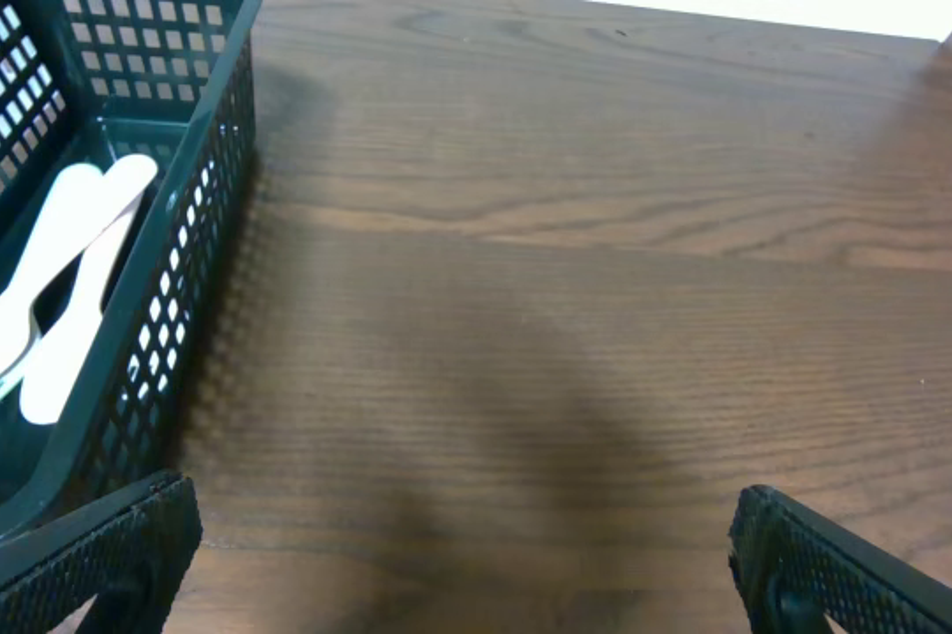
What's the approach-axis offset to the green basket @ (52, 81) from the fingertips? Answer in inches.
10.1 in
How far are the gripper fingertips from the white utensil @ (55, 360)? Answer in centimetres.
20.5 cm
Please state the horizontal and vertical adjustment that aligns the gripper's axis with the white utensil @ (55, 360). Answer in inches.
6.3 in to the left and 1.5 in down
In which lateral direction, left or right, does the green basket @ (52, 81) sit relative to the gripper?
Left
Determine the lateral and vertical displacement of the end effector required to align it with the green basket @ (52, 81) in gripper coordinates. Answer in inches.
8.8 in to the left and 2.3 in up
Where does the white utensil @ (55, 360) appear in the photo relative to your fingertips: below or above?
Above
